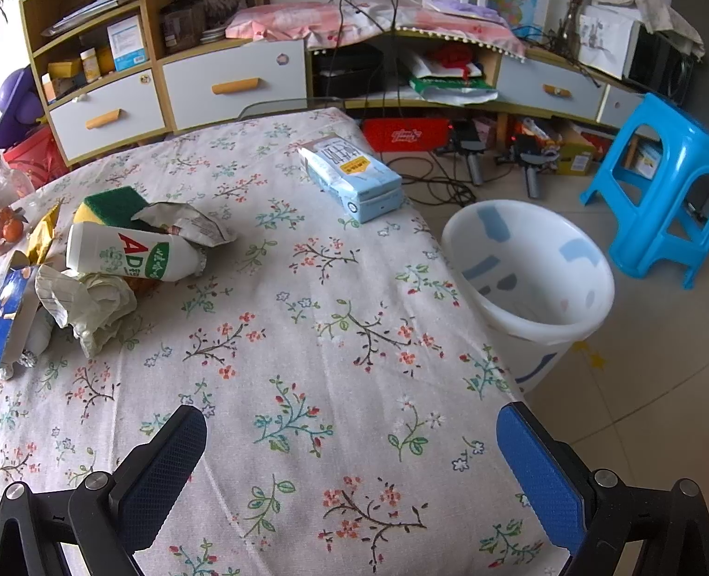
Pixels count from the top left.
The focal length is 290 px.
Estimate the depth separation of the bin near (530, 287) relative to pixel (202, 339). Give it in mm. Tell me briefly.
About 202 mm further away.
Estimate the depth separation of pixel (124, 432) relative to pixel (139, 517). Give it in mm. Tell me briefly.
About 121 mm further away.
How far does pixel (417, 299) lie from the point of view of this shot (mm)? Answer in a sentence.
It's 257 mm away.
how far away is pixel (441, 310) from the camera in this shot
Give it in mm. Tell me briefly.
Depth: 249 mm.
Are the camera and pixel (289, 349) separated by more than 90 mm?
Yes
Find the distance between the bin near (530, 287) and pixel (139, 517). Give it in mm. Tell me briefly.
Just about 494 mm.
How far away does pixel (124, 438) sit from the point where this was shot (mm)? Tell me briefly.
170 mm, roughly.
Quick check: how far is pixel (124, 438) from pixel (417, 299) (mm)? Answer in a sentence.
The distance is about 254 mm.
